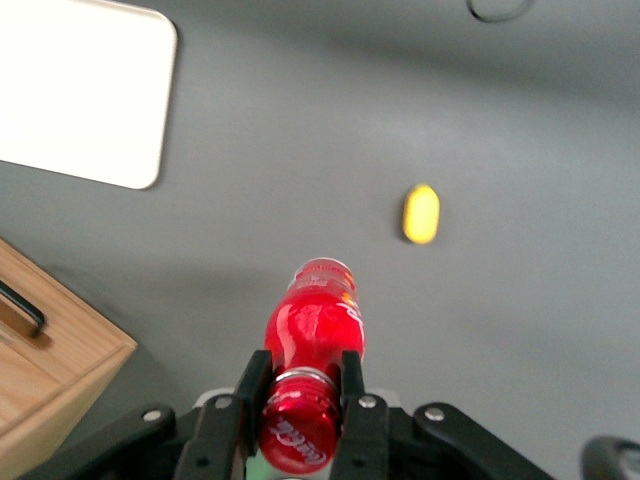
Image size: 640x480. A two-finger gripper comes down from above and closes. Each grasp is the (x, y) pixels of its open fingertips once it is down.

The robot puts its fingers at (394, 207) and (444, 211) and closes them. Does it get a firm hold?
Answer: Yes

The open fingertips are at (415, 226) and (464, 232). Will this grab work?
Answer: No

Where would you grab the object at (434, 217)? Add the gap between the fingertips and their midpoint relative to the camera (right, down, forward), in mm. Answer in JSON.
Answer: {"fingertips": [[397, 213], [439, 214]], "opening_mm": 66, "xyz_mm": [147, -42, 606]}

